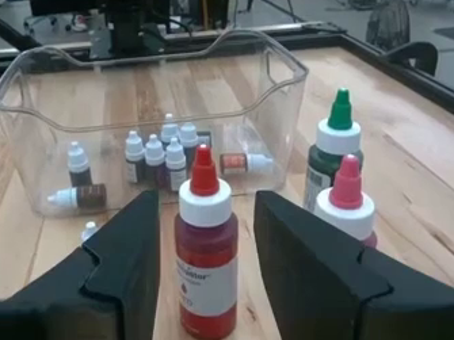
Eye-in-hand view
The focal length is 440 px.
Could you estimate how far the red bottle near column 208, row 225 is from the fingertips of the gripper (cm)? A rough figure will do. Format: JSON
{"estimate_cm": 12}

Along the tool's pointing axis, how far past the tip is the pink bottle near column 346, row 205 (cm)? A rough figure will do. Format: JSON
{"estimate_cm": 9}

The gripper must shift which way to line up with the pink bottle near column 346, row 205, left or right? Format: JSON
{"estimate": "right"}

Estimate the vertical offset, in the end effector's frame, from the end-effector axis to the pink bottle near column 346, row 205. [cm] A rough figure will do. Format: JSON Use signs: + is down.
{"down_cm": 5}

